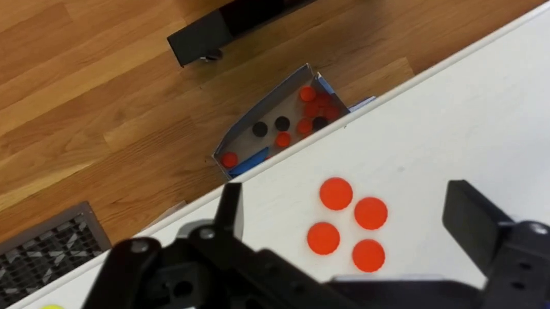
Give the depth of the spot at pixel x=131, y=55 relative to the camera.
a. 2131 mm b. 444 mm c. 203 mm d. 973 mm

d.

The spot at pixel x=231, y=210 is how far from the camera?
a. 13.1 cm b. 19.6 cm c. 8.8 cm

a.

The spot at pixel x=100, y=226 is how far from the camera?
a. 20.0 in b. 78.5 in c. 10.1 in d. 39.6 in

d.

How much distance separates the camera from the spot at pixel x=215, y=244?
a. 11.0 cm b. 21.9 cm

a.

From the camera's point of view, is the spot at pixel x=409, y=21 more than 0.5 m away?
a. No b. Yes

b.

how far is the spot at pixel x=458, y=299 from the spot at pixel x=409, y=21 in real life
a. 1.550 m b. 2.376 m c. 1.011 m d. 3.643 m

c.

